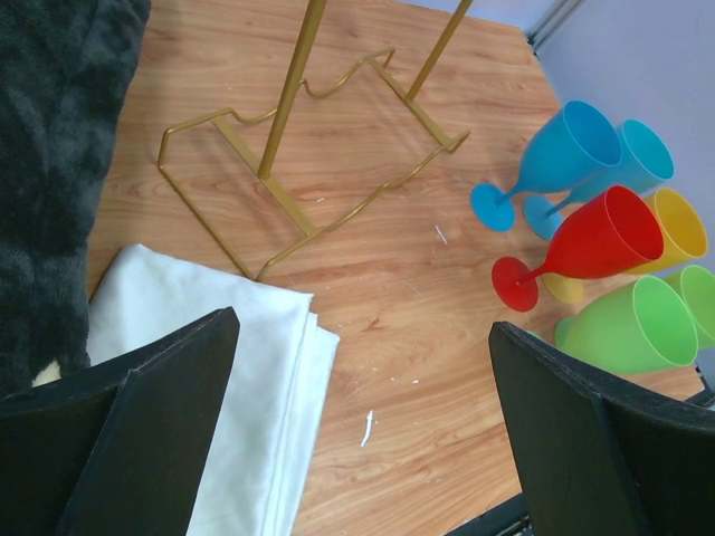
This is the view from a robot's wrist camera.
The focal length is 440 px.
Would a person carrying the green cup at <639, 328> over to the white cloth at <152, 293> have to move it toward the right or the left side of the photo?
Left.

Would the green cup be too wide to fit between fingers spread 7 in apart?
No.

